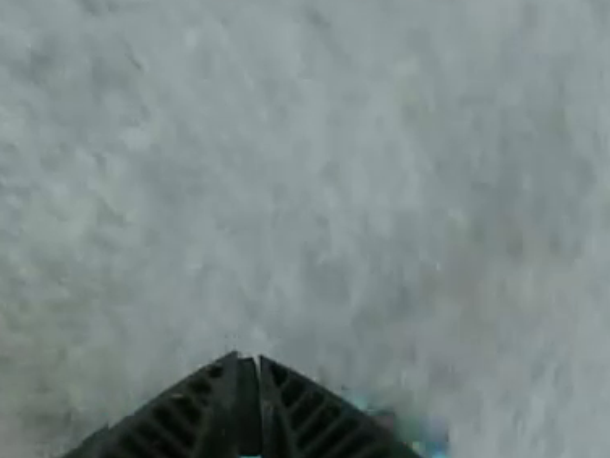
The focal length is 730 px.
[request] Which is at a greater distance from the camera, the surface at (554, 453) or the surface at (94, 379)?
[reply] the surface at (554, 453)
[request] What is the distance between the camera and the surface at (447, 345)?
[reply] 29.1 cm
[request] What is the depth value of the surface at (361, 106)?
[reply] 25.2 cm
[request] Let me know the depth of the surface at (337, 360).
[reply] 27.6 cm
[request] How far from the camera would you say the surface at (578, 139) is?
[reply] 28.5 cm
